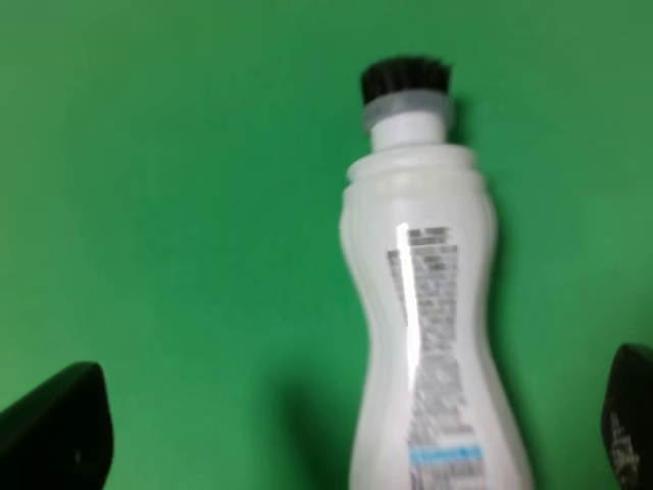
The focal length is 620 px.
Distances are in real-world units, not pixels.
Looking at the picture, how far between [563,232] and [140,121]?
0.12 meters

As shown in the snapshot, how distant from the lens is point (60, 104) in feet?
0.60

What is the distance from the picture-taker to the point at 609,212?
0.17 meters

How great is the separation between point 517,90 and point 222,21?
3.54 inches

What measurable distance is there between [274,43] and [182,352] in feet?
0.31

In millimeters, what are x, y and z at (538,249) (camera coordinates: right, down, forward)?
(58, 2, 168)

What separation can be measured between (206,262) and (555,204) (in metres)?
0.10

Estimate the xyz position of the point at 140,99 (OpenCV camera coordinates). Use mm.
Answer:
(-55, -42, 185)

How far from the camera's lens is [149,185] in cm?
17.8

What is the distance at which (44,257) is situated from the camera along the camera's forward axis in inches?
6.81

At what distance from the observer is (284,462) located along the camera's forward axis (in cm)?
15.6

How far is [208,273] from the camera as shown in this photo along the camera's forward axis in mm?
170

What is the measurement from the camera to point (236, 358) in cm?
16.4

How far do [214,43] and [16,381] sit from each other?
0.11 meters

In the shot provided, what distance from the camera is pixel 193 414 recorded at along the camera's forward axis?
0.16 metres

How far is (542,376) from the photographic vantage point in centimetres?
16.0

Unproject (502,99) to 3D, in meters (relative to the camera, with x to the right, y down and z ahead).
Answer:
(0.051, -0.041, 0.181)

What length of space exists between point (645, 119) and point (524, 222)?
0.05 meters
